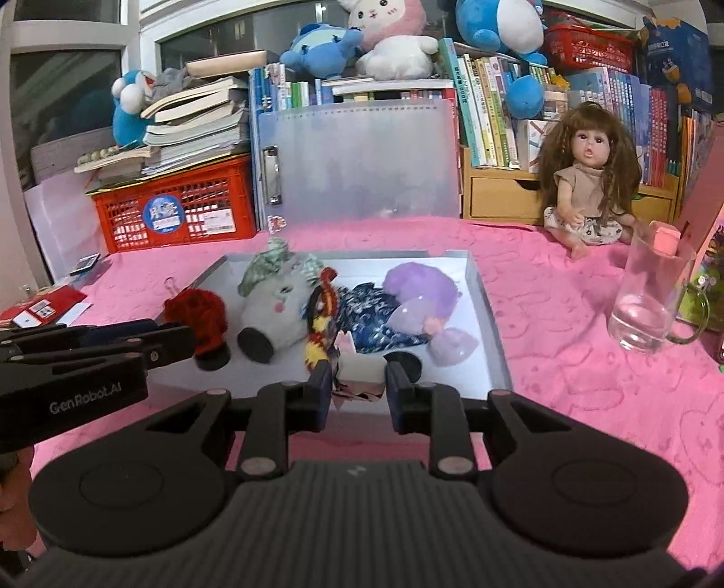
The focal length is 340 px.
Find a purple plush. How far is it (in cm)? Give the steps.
Pixel: (411, 280)
Edge pixels: (387, 273), (457, 301)
Apparent span = sqrt((457 - 387)**2 + (301 - 273)**2) = 75 px
True span ~ 7.1 cm
Distance from the camera = focal length * true span / apparent span = 340 * 7.1 / 75 = 32.2 cm
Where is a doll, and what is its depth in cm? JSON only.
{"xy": [589, 172], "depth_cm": 41.6}
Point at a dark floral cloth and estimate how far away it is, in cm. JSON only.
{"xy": [365, 307], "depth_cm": 27.5}
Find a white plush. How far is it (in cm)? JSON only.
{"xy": [403, 56], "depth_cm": 49.2}
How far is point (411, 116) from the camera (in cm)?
49.2
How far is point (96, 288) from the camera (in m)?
0.44
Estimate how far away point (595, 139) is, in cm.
38.8
